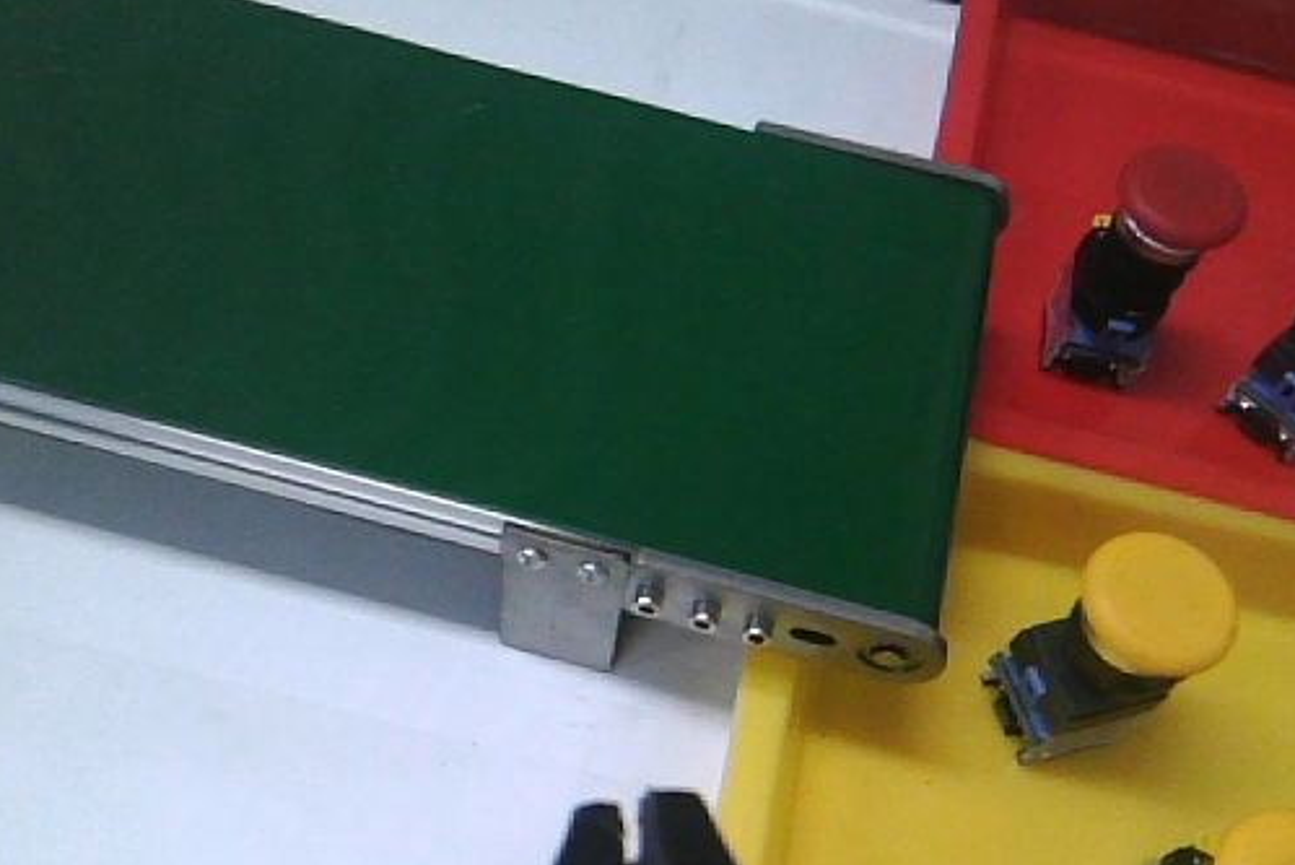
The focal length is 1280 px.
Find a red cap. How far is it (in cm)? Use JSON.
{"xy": [1176, 190], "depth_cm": 37.2}
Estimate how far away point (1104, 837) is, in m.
0.35
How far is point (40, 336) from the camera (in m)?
0.33
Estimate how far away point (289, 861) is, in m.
0.34
